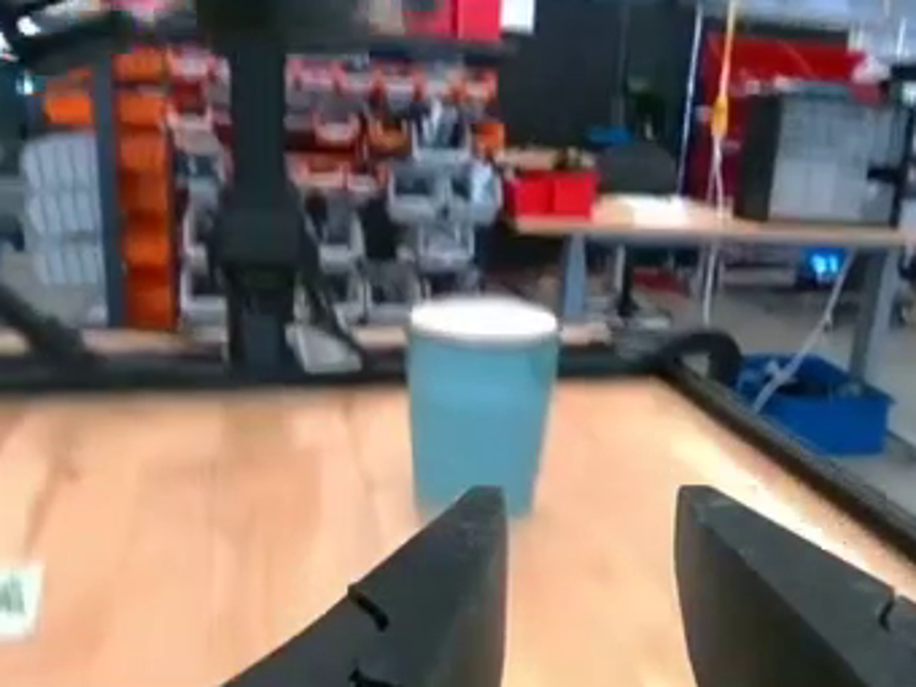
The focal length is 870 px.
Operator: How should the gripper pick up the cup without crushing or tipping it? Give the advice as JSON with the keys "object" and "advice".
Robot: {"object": "cup", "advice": "Open the fingers wider than the cup, bring one to each side, close gently until they just hold the wall, and lift straight up while keeping it upright."}
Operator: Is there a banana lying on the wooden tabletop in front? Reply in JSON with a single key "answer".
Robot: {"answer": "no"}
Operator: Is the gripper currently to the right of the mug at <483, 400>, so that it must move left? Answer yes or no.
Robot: yes
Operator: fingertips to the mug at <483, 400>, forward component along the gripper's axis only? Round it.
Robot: 0.36 m
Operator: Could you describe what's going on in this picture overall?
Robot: Two dark gripper fingers point toward a light blue cup standing on a wooden tabletop with a dark frame along its edges. Behind it is a cluttered workshop-like space with racks of orange, red and grey bins and another table. A blue container sits on the floor to the right, and the whole picture is rather blurry.
